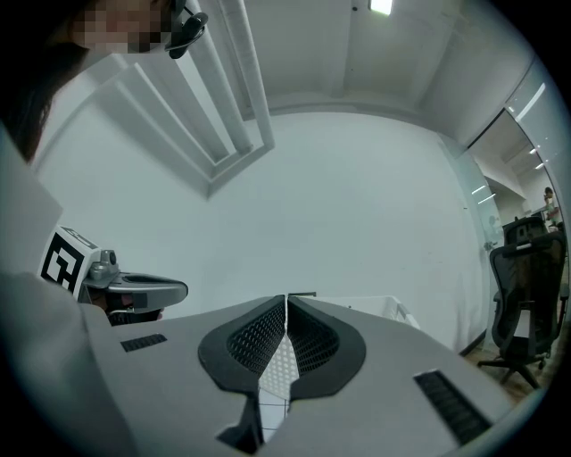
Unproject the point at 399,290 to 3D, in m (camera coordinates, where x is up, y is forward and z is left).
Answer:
(-0.367, 0.627, -0.672)

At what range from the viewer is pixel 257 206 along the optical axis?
876 mm

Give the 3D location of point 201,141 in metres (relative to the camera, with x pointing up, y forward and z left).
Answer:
(0.686, 0.844, 0.668)

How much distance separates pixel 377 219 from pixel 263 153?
0.98m

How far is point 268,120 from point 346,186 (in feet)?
2.32

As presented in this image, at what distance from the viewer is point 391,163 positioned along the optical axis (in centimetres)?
86.5

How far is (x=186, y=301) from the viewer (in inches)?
25.77

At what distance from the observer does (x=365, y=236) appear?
29.29 inches

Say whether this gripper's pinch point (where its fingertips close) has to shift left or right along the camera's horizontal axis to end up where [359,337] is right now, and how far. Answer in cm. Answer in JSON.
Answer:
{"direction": "right", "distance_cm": 3.9}

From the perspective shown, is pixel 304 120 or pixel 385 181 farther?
pixel 304 120

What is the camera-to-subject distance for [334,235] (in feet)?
2.52

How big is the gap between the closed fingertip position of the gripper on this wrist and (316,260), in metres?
0.67

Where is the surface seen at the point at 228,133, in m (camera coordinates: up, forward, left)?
(0.722, 0.849, 0.435)

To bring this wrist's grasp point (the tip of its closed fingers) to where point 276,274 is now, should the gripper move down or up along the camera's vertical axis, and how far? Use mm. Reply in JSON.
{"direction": "down", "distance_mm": 205}

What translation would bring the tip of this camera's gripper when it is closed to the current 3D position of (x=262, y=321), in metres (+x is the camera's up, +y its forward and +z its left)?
(-0.003, -0.034, 0.008)

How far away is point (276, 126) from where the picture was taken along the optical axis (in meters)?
1.10

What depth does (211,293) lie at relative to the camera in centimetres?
75.0

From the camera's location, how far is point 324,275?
712mm

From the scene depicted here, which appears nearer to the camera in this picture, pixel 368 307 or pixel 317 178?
pixel 368 307

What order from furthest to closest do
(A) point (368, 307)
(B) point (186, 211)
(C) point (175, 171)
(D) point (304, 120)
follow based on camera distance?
(D) point (304, 120), (B) point (186, 211), (C) point (175, 171), (A) point (368, 307)

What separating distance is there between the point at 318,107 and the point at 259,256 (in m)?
1.91

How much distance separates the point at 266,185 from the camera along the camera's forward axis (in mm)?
915

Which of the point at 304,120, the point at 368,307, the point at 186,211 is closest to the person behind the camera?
the point at 368,307

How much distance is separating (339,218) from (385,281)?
47.2cm

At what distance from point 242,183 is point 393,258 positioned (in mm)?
1133
